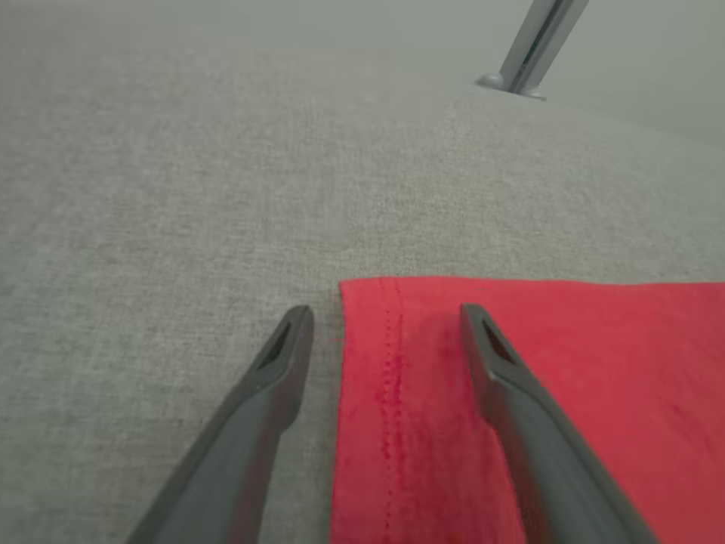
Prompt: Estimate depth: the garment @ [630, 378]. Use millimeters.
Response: 113

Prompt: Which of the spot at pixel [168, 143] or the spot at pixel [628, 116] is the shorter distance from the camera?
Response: spot at pixel [168, 143]

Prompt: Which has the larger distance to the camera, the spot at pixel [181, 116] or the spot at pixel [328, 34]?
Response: spot at pixel [328, 34]

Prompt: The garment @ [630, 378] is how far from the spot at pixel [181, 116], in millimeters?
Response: 202

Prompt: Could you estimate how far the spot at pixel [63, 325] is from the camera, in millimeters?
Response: 104

